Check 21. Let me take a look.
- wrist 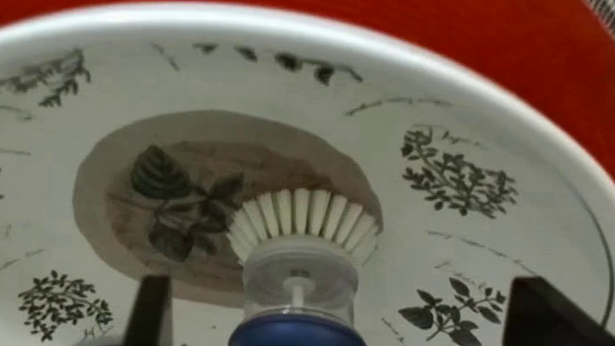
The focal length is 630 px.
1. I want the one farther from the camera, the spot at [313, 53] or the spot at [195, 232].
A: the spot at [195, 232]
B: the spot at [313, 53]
A
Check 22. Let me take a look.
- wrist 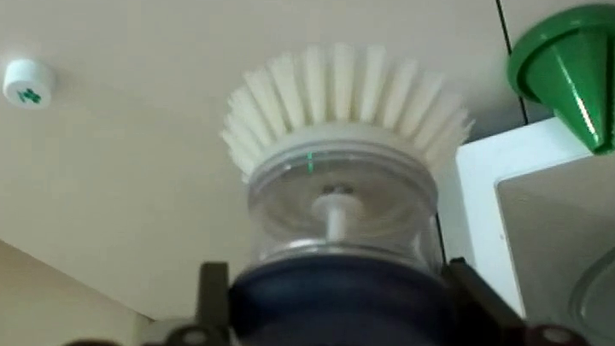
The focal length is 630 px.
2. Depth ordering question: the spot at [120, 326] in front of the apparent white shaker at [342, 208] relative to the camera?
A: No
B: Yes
A
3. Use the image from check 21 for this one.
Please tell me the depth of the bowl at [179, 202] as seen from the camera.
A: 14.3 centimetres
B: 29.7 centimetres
B
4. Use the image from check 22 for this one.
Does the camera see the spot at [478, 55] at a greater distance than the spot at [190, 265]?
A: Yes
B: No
B
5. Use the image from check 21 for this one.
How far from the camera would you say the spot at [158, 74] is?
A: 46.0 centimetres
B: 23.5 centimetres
B
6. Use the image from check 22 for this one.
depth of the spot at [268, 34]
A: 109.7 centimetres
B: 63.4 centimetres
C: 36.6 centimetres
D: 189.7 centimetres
C
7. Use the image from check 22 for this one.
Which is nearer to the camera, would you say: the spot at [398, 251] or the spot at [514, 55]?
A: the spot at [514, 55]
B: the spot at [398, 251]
B
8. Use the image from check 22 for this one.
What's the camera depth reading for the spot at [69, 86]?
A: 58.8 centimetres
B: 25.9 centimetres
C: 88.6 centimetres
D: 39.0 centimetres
D
